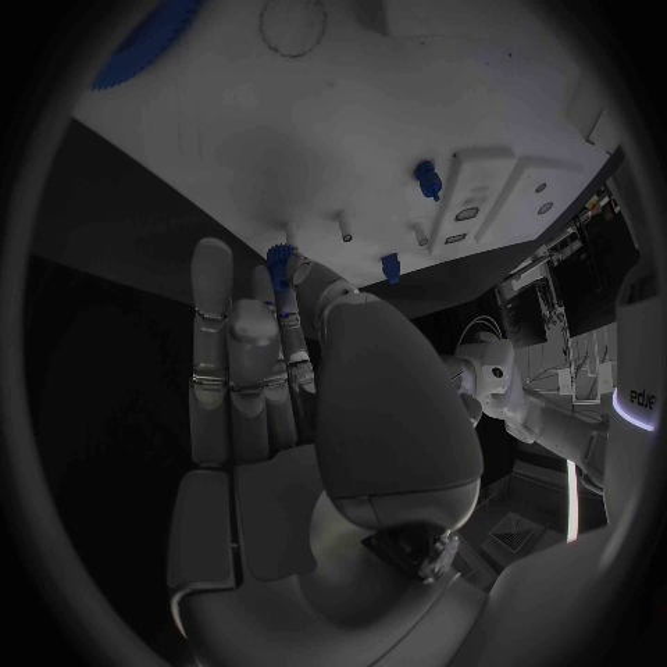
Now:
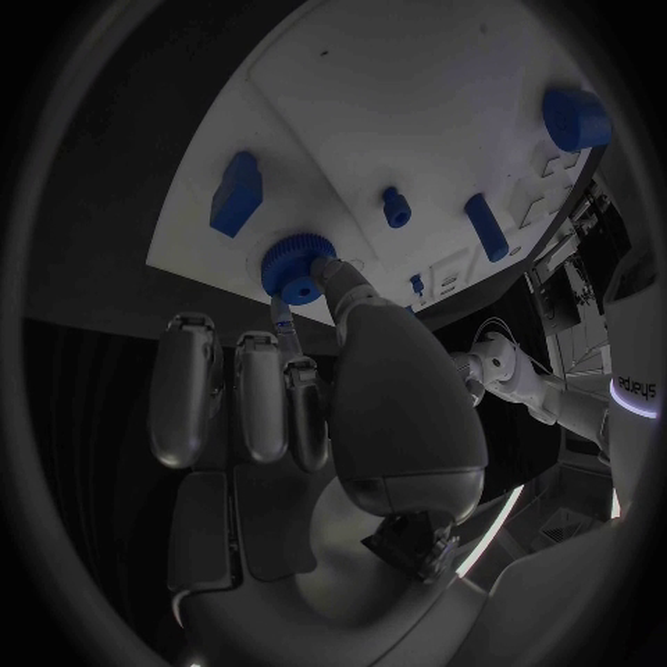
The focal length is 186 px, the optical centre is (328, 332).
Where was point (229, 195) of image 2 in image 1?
moved
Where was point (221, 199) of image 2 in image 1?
moved
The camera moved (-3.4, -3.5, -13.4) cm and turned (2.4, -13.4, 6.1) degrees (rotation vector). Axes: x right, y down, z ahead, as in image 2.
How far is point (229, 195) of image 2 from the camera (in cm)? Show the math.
Same point in image 1: it moved, so can't triangulate
Depth by eye ≈ 5.5 cm
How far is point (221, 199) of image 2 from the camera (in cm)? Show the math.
Same point in image 1: it moved, so can't triangulate
Depth by eye ≈ 6.0 cm
